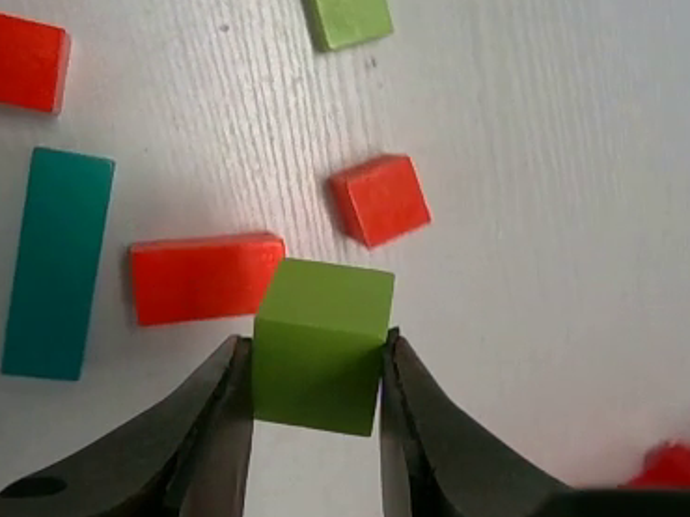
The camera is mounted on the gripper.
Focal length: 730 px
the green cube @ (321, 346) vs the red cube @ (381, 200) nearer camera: The green cube.
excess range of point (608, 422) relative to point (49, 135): 7.6 centimetres.
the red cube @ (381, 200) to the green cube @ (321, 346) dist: 11.3 centimetres.
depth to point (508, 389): 30.3 centimetres.
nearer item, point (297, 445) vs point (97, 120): Point (97, 120).
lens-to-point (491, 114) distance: 28.1 centimetres.
